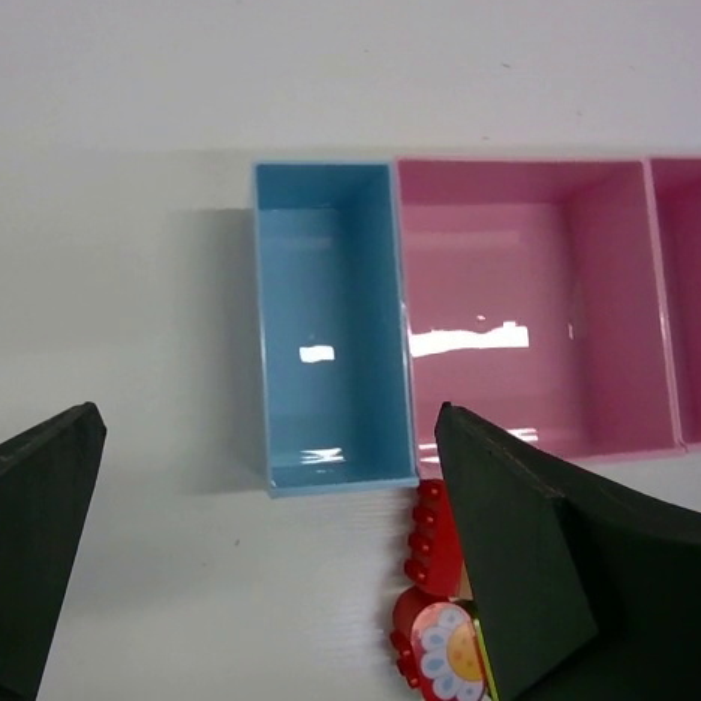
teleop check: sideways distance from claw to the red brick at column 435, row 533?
3.4 inches right
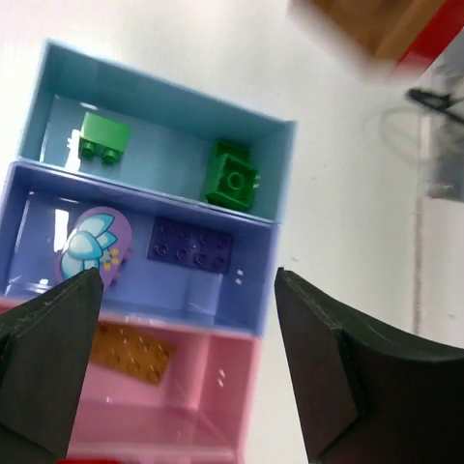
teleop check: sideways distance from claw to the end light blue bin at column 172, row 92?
0.5 inches left
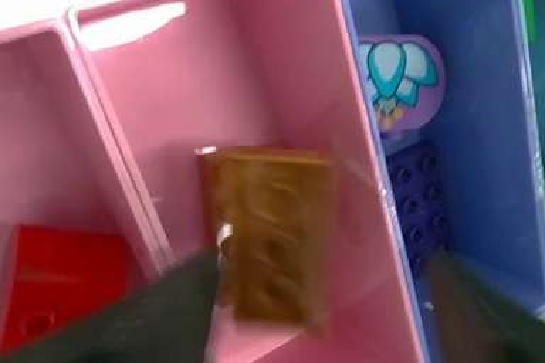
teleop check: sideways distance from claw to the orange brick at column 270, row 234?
0.8 inches left
